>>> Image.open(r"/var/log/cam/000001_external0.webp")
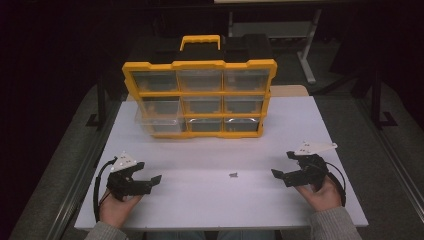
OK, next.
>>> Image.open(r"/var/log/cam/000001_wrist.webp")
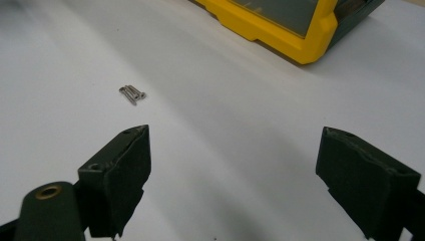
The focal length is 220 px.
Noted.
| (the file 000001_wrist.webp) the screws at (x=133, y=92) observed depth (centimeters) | 23 |
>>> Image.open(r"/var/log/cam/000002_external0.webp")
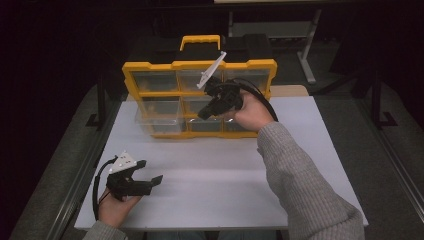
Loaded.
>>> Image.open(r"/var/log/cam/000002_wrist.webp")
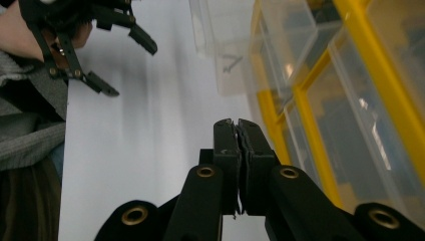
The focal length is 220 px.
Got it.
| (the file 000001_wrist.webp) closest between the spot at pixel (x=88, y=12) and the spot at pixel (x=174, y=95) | spot at pixel (x=174, y=95) |
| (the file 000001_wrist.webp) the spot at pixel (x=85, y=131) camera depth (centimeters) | 21 |
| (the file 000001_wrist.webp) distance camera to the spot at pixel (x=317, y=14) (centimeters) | 18 |
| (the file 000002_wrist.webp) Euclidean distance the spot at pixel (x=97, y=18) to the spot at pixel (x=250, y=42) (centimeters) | 20 |
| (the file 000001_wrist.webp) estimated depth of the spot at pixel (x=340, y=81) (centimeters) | 22 |
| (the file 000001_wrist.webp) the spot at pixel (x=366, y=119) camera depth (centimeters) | 19 |
